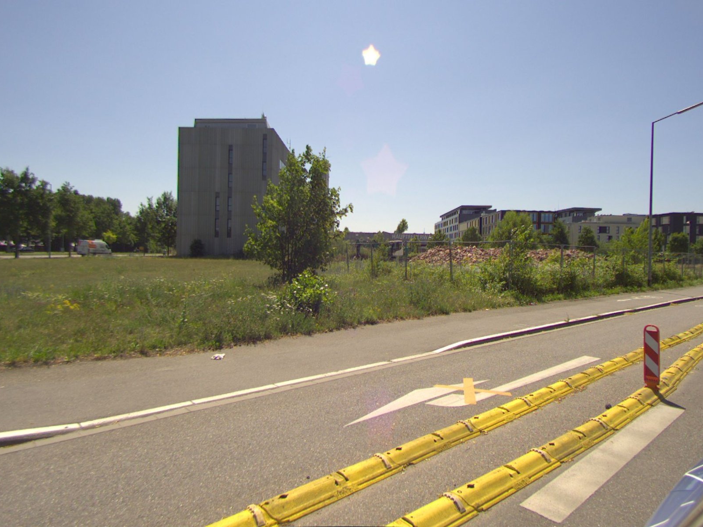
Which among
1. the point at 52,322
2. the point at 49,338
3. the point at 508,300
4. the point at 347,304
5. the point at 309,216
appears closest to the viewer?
the point at 49,338

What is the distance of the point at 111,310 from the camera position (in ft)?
29.9

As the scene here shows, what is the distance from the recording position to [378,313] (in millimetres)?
9753

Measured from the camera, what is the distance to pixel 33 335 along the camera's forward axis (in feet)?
21.4

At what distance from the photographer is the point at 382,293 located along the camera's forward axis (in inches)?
525

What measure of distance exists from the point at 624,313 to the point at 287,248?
11467 mm

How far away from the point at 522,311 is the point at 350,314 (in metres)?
5.53

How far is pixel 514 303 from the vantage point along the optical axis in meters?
13.2

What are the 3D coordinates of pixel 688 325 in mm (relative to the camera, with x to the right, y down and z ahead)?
(8005, 1410, 10424)

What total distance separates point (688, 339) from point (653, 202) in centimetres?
1703

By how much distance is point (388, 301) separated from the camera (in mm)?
10640

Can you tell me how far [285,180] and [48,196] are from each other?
50.3 meters

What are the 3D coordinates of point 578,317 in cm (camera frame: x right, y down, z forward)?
(565, 130, 1092)

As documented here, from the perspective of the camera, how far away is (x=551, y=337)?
8.56 metres

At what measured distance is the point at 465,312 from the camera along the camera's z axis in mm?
11134

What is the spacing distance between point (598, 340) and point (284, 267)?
11.1 metres

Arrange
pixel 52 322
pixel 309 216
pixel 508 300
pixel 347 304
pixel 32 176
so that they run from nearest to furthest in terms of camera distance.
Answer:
pixel 52 322
pixel 347 304
pixel 508 300
pixel 309 216
pixel 32 176

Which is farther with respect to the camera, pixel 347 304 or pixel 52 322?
pixel 347 304

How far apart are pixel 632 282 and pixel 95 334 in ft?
74.2

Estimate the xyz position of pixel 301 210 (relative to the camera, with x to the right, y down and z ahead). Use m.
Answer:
(-1.94, -1.97, 16.82)

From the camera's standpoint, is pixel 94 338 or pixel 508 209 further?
pixel 508 209

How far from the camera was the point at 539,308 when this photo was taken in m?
12.5

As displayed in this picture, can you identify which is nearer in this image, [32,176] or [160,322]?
[160,322]
